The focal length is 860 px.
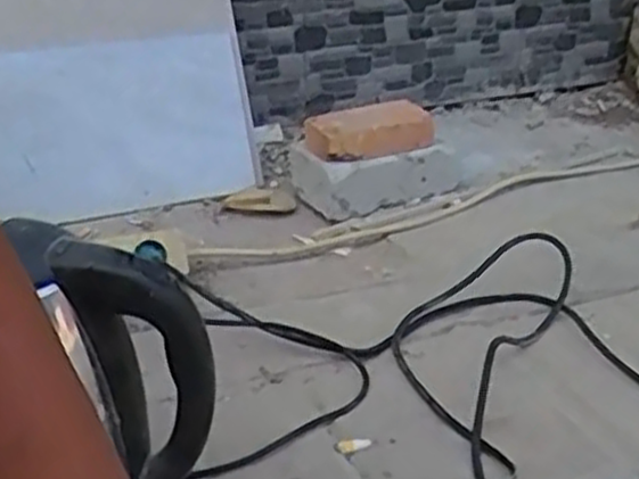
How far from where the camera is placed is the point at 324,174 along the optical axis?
114.0 cm

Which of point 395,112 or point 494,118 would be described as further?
point 494,118

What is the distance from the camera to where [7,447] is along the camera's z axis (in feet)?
0.871

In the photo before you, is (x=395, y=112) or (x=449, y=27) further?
(x=449, y=27)

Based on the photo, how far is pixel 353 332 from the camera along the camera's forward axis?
922 millimetres

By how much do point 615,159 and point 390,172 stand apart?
421 mm

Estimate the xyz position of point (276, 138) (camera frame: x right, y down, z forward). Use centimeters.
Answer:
(-7.3, -17.0, 144.3)

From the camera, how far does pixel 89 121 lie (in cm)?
121.4

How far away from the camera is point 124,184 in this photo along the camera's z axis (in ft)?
3.930

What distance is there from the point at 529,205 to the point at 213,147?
470 mm

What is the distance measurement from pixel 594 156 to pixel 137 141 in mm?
742

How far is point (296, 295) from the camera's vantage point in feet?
3.274

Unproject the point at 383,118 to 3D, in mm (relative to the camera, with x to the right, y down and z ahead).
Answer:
(86, -163, 1160)

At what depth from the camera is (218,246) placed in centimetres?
109.2

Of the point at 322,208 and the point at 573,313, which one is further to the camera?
the point at 322,208

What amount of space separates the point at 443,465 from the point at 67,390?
0.477 metres

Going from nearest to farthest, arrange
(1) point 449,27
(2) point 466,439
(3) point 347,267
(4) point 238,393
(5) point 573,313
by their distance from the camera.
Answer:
1. (2) point 466,439
2. (4) point 238,393
3. (5) point 573,313
4. (3) point 347,267
5. (1) point 449,27

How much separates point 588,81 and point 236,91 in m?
0.877

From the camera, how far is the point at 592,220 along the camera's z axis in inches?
48.13

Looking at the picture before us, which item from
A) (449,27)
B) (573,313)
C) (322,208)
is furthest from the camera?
(449,27)

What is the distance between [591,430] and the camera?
2.490 feet

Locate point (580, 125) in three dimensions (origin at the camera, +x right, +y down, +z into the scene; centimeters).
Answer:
(47.4, -20.7, 156.4)

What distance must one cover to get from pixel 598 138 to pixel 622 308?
60.4cm
